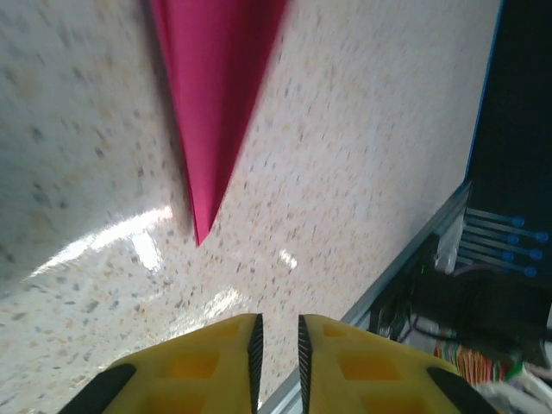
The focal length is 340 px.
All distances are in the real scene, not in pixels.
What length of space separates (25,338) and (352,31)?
210mm

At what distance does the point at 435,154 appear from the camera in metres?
0.398

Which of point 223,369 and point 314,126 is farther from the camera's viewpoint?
point 314,126

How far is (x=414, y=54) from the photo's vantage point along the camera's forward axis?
0.905 feet

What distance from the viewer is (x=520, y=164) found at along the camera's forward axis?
1.880ft

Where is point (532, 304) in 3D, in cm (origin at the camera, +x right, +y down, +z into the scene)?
(25.0, 9.5, 32.3)

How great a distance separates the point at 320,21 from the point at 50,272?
0.534ft

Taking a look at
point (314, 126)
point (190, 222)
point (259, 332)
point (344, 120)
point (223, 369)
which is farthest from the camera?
point (344, 120)

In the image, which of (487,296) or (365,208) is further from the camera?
(487,296)

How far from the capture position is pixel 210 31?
123 mm

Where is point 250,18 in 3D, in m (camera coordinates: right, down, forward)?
(-0.010, -0.077, 0.136)

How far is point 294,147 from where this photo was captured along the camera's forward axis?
0.592ft

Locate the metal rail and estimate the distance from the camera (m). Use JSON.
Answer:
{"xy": [386, 277], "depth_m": 0.367}

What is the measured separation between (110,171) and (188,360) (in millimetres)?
68

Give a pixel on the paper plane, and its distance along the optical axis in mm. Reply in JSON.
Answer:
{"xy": [216, 94], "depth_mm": 132}

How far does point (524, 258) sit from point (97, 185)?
0.736 meters

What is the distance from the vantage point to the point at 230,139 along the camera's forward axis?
143mm

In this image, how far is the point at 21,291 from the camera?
0.097 m

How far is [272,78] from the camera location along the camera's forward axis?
0.508 ft
